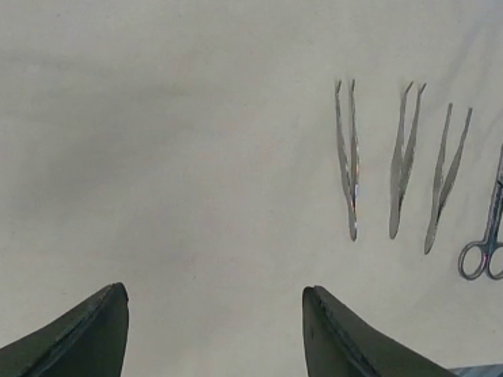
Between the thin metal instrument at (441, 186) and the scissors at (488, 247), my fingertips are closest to the thin metal instrument.
